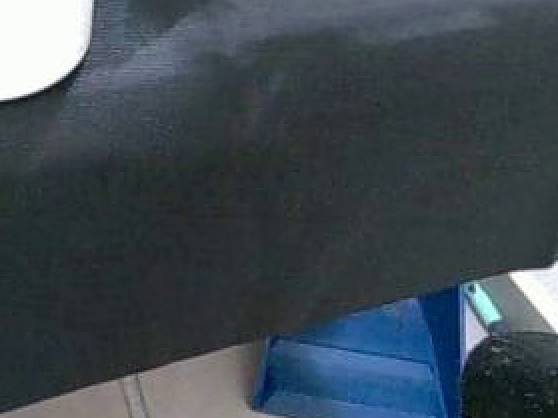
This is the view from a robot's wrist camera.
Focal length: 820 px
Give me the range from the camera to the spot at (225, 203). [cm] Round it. 27 cm
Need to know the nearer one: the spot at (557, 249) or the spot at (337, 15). the spot at (337, 15)
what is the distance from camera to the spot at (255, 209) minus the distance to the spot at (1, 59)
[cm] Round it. 8 cm
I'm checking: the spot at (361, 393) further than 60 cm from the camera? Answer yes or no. yes
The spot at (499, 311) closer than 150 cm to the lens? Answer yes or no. yes
